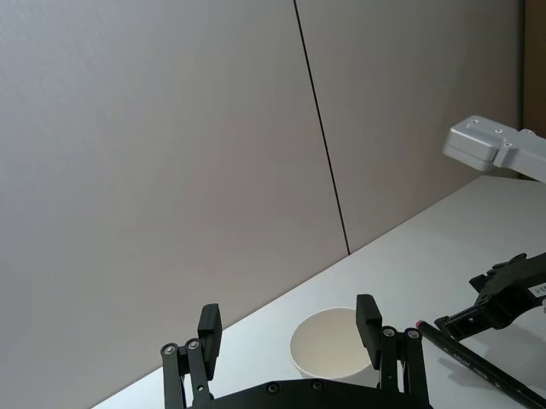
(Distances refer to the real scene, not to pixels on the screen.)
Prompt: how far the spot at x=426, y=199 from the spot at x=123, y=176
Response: Around 60.4cm.

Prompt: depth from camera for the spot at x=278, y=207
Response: Around 55.2cm.

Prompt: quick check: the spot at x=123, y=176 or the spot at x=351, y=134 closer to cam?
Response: The spot at x=123, y=176.

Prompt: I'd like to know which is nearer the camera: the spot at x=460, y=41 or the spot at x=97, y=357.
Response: The spot at x=97, y=357.

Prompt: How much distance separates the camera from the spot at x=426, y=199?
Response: Around 72.9cm.

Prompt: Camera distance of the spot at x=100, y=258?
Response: Around 43.3cm.

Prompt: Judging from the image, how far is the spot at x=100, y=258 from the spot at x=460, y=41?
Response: Around 76.2cm.

